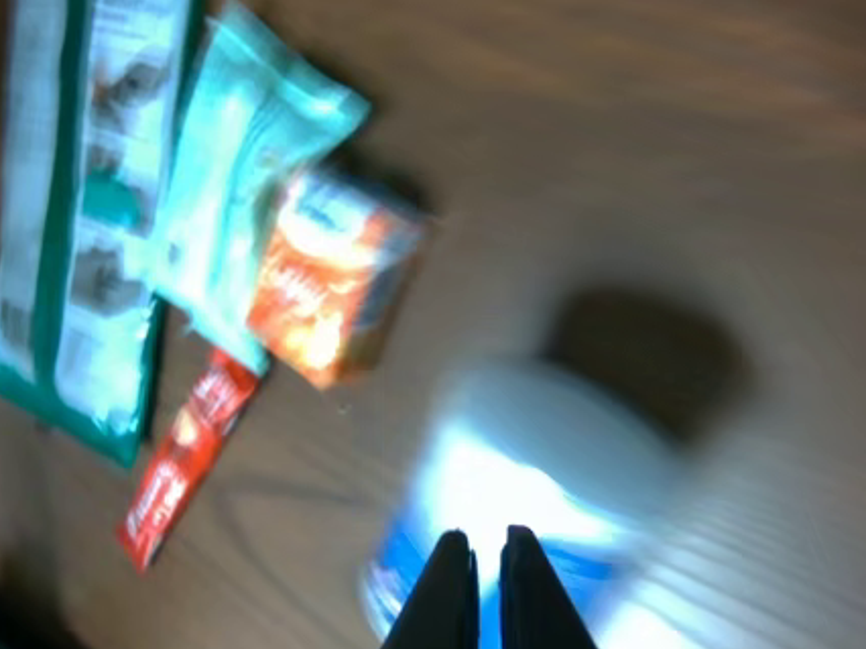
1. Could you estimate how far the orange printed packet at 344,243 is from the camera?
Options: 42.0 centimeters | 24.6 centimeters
24.6 centimeters
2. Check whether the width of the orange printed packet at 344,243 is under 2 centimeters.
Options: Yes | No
No
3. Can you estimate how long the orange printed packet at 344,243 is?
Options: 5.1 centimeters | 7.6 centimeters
7.6 centimeters
